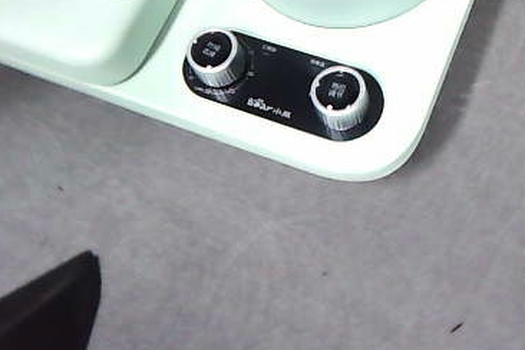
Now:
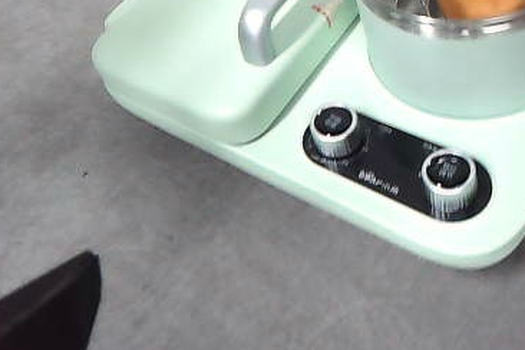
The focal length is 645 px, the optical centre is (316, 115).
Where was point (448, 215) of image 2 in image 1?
[343, 133]
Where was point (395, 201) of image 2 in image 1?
[288, 126]
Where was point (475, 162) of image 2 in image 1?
[364, 75]
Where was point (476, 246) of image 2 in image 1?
[375, 159]
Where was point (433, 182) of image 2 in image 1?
[324, 105]
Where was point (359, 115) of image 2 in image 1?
[239, 37]
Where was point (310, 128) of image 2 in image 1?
[188, 60]
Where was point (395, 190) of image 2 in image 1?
[287, 114]
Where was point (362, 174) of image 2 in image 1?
[251, 101]
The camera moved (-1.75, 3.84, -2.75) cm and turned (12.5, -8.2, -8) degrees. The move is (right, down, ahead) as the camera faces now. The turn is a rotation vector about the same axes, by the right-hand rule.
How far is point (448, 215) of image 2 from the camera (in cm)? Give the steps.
In image 1: (343, 133)
Lens distortion: small
Without the rotation = (343, 133) rotated by (-12.5, 8.2, 8) degrees = (426, 289)
Parallax in y = 289 - 215 = 74 px
Pixels from centre = 289 - 115 = 174 px
Depth = (focal length * move down - pixels from centre * move ahead) / parallax = (645 * 3.84 - 174 * (-2.75)) / 74 = (2476.8 - (-478.5)) / 74 = 2955.3 / 74 = 39.9 cm
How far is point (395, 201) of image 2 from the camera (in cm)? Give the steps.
In image 1: (288, 126)
Lens distortion: small
Without the rotation = (288, 126) rotated by (-12.5, 8.2, 8) degrees = (370, 272)
Parallax in y = 272 - 201 = 71 px
Pixels from centre = 272 - 115 = 157 px
Depth = (focal length * move down - pixels from centre * move ahead) / parallax = (645 * 3.84 - 157 * (-2.75)) / 71 = (2476.8 - (-431.75)) / 71 = 2908.55 / 71 = 41.0 cm
